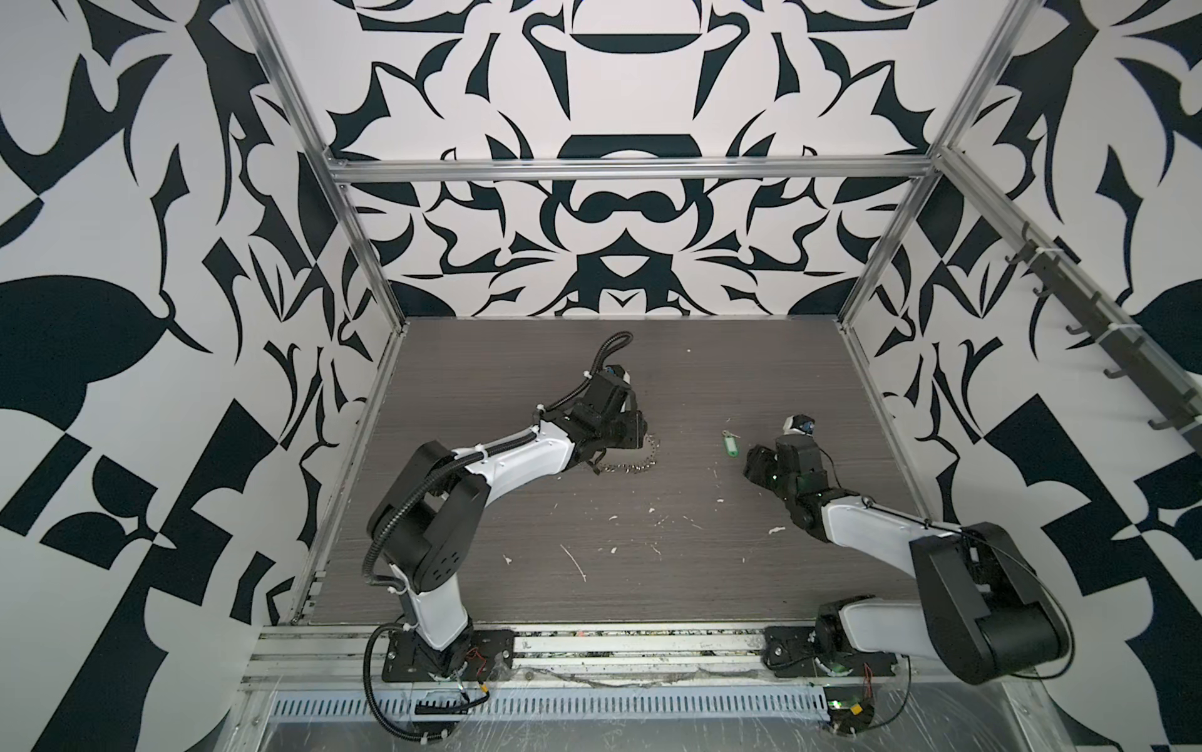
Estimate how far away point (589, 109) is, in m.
0.888
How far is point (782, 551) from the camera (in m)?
0.868
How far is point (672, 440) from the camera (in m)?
0.998
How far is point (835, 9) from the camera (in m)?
0.768
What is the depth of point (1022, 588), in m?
0.446
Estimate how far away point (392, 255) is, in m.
1.135
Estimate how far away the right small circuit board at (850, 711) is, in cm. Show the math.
Edge pixels: (827, 711), (874, 711)
Physical size: about 7.0 cm
Apparent size = 874 - 827 = 47 px
Focal length: about 470 px
Depth = focal length * physical size / apparent size = 470 * 7.0 / 47 = 70.0 cm
